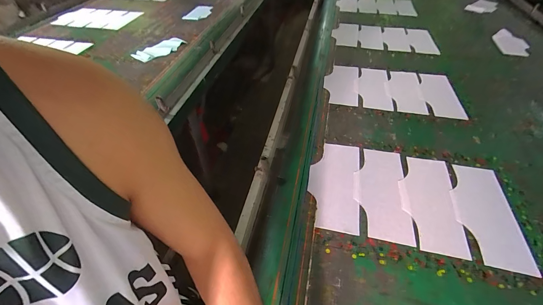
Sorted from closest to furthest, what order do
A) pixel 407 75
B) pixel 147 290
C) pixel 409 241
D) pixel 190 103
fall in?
pixel 147 290
pixel 409 241
pixel 407 75
pixel 190 103

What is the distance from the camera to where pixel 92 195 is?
19.8cm

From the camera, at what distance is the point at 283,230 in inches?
24.31

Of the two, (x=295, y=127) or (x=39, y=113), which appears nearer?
(x=39, y=113)

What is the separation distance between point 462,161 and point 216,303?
77.5 cm

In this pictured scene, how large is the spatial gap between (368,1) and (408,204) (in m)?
1.928

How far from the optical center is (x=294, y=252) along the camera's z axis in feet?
1.866

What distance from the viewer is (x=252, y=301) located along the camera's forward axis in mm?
386

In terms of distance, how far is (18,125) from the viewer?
162mm

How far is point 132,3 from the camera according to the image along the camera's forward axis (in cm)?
178.7

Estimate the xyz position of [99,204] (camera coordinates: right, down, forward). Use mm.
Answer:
(-135, 41, 204)

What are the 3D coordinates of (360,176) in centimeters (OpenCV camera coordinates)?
(24.8, 6.6, 72.3)

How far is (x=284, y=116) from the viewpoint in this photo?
0.939 m

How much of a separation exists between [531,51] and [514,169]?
3.619 ft

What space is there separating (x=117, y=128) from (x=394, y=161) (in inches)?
28.91

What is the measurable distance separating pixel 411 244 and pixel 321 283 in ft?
0.754

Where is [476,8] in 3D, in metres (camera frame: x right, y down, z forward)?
(1.631, -1.149, 2.071)

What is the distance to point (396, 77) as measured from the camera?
1118 millimetres

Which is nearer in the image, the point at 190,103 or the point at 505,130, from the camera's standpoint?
the point at 505,130

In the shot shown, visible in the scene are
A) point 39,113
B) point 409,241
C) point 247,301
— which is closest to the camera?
point 39,113

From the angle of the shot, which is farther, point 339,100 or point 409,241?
point 339,100

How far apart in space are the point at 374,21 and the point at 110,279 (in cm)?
195.6

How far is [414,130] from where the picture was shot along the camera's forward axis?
33.78 inches
